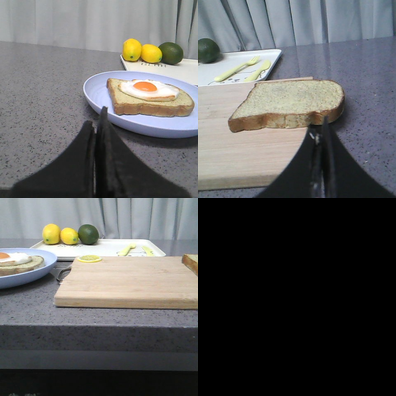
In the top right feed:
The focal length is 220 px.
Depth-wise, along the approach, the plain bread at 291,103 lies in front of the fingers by 17.0 centimeters.
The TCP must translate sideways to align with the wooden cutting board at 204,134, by 14.4 centimeters to the left.
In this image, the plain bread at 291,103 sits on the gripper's left.
